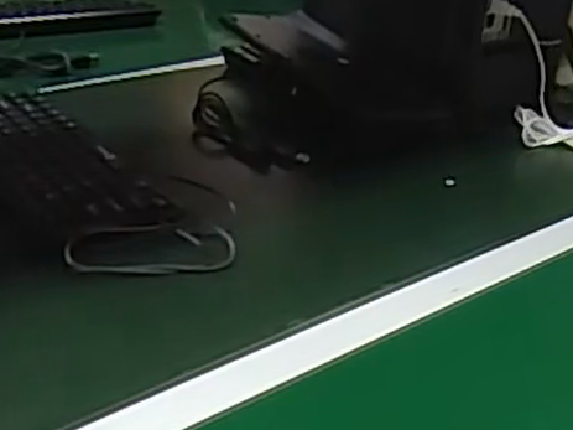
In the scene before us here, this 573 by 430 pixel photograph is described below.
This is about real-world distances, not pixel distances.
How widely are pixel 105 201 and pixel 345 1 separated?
519 millimetres

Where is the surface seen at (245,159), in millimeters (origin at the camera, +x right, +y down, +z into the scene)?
(-42, -57, 934)

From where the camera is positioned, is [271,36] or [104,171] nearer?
[104,171]

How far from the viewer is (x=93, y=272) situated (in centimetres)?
69.3

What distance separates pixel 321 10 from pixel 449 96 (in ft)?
0.898

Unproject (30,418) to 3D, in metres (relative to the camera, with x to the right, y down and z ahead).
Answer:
(-0.165, 0.131, 0.589)

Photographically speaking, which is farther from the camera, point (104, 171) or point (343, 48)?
point (343, 48)

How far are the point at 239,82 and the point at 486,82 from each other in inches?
12.39

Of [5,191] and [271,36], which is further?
[271,36]

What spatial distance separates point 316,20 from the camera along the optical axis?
118.7 centimetres

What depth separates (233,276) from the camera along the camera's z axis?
2.302ft

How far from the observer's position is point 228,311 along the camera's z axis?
2.218 ft

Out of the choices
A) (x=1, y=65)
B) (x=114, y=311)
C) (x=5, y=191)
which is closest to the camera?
(x=114, y=311)

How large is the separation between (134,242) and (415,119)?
444 millimetres

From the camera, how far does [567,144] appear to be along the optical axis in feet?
3.377

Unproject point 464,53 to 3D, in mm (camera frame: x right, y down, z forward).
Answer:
(202, -182, 1020)

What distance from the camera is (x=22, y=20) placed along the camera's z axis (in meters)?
1.323

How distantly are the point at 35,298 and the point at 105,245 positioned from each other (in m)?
0.071

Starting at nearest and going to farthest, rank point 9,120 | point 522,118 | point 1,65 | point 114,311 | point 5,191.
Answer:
1. point 114,311
2. point 5,191
3. point 9,120
4. point 522,118
5. point 1,65

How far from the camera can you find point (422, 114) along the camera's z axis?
1.041 metres

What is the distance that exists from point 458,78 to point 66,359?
584 mm

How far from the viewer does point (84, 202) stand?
29.69 inches

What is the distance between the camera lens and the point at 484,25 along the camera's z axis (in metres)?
1.021
